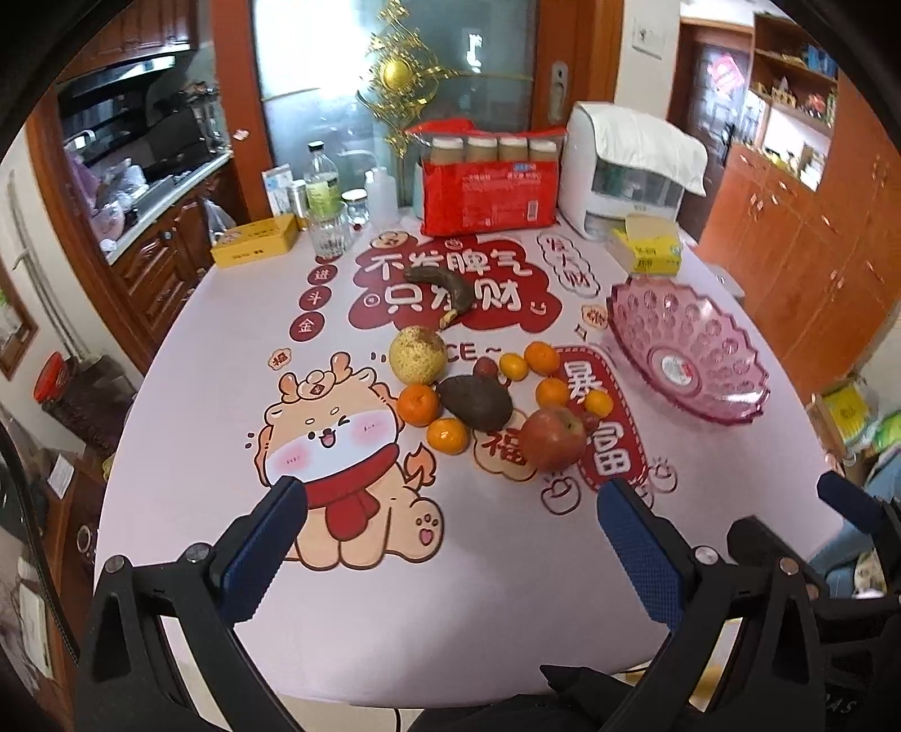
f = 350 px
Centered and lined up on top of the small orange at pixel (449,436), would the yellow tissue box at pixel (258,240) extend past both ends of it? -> yes
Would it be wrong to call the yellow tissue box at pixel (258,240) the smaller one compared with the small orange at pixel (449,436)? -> yes
